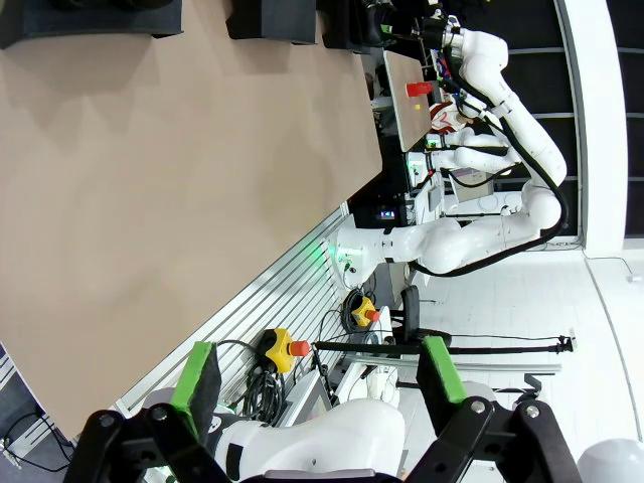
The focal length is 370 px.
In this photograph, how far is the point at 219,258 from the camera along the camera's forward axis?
52.7 cm

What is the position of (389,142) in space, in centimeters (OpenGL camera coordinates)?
(39.6, 60.4, -202.4)

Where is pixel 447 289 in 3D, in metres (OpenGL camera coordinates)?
(1.557, -0.522, -4.313)

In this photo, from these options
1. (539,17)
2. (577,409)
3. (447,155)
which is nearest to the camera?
(447,155)

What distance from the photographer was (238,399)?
723mm

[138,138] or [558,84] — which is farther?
[558,84]

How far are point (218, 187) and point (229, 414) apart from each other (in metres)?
0.351

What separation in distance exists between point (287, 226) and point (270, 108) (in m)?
0.231

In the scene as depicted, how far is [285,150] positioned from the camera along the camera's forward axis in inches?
27.51

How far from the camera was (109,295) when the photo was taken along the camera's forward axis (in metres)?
0.359

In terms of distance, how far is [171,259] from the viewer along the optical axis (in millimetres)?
445

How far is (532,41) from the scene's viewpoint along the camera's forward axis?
343.1 cm

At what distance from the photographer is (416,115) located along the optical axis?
7.742 ft

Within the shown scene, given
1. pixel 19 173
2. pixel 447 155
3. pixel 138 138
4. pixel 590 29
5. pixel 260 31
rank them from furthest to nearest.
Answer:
pixel 590 29
pixel 447 155
pixel 260 31
pixel 138 138
pixel 19 173

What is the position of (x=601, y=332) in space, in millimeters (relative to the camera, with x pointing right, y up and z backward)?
(2888, -882, -2905)

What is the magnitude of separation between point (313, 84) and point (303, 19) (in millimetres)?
196

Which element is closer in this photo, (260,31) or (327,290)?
(260,31)

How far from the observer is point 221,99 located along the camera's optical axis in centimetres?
53.3

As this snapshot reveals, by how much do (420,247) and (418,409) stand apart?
2214mm

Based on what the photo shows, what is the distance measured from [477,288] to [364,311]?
343.6cm

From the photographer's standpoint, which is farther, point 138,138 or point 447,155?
point 447,155

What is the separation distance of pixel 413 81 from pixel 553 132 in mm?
2712

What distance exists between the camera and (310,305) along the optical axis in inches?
40.33
